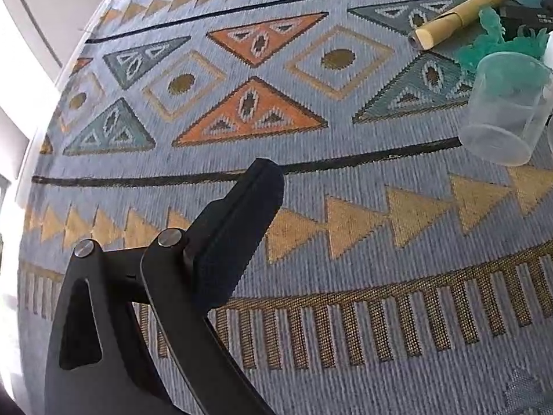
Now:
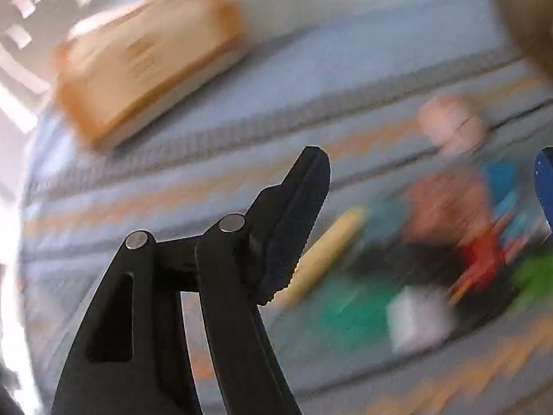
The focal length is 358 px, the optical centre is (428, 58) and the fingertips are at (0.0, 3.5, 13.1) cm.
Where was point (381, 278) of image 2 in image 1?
[533, 24]
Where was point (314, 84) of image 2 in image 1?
out of view
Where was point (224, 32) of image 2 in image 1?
out of view
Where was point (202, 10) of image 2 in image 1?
out of view
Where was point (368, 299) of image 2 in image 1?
[522, 39]
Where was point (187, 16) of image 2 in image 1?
out of view
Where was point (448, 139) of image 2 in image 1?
out of view
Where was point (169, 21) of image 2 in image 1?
out of view
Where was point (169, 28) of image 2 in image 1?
out of view
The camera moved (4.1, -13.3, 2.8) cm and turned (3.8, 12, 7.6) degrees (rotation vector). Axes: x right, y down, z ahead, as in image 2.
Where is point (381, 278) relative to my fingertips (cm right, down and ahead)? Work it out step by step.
In image 1: (533, 24)
Lens distortion: too large to triangulate
Estimated depth ≈ 16.8 cm
Right of the camera ≈ -2.6 cm
Down from the camera ≈ 12.0 cm
From the fingertips = (right, down, depth) - fingertips = (-2.6, 12.0, 16.8) - (0.0, 3.5, 13.1) = (-2.6, 8.5, 3.7) cm
Between the fingers? no
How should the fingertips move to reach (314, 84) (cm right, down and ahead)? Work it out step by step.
In image 1: out of view, so can't triangulate
Estimated depth ≈ 30.6 cm
Right of the camera ≈ -10.1 cm
Down from the camera ≈ 2.3 cm
From the fingertips = (right, down, depth) - fingertips = (-10.1, 2.3, 30.6) - (0.0, 3.5, 13.1) = (-10.1, -1.2, 17.5) cm
Between the fingers? no
